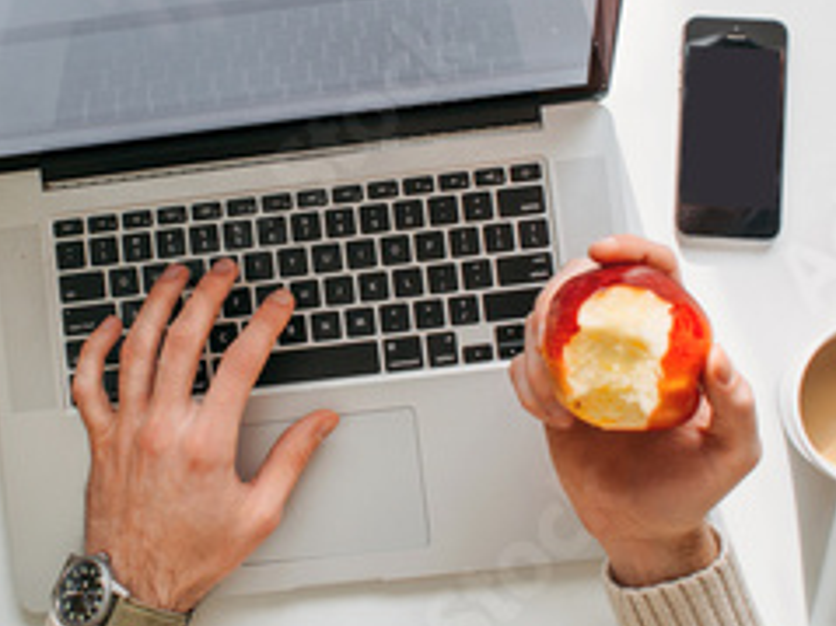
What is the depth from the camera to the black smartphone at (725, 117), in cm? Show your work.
Edge pixels: (735, 18), (727, 241)
True size across the line of sight ≈ 15.6 cm
Apparent size = √((735 − 727)² + (241 − 18)²) = 223 px
Focal length ≈ 1270 px
Depth = focal length × true size ÷ apparent size = 1270 × 15.6 ÷ 223 = 88.8 cm
